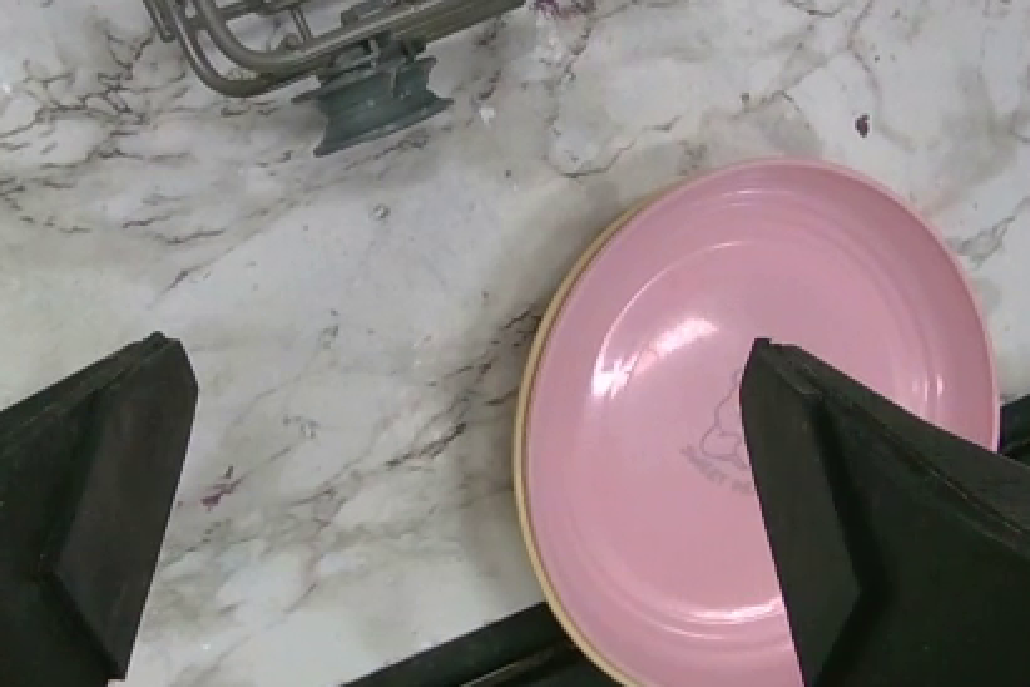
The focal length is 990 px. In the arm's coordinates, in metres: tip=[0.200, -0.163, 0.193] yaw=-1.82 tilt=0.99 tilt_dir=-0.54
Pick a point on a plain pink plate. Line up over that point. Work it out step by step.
Plain pink plate: at (778, 249)
Where the gripper would land: (263, 331)
Error right in the image ~ 0.189 m
Error up in the image ~ 0.029 m
Image right, in the arm's axes = (cos(yaw), sin(yaw)) = (cos(-1.82), sin(-1.82)) = (-0.247, -0.969)
Image up, in the arm's axes = (-sin(yaw), cos(yaw)) = (0.969, -0.247)
Move = error right * image right + error up * image up = 0.189 * (-0.247, -0.969) + 0.029 * (0.969, -0.247) = (-0.019, -0.190) m
Target = tip + move = (0.200, -0.163) + (-0.019, -0.190) = (0.181, -0.353) m
Length of the move = sqrt((-0.019)**2 + (-0.190)**2) = 0.191 m
Lined up to begin with (within 0.02 m)? 0.191 >= 0.02, so no
